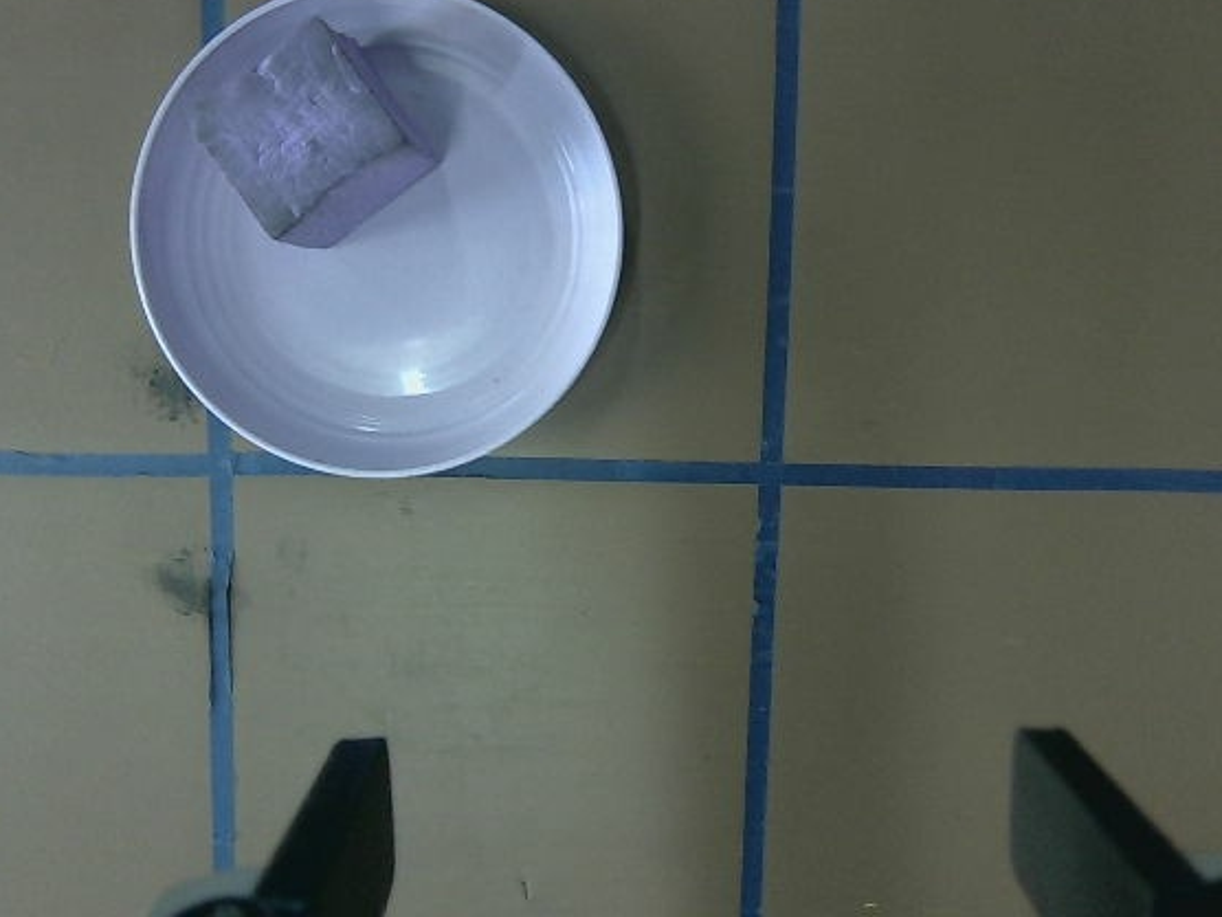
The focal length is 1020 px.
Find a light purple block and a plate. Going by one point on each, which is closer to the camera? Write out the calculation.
Light purple block: pixel (308, 135), depth ~ 39.1 cm
Plate: pixel (396, 350), depth ~ 43.6 cm
Depths: 39.1 < 43.6
Closer: light purple block
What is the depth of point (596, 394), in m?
0.440
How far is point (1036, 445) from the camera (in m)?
0.439
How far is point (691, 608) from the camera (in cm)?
44.8
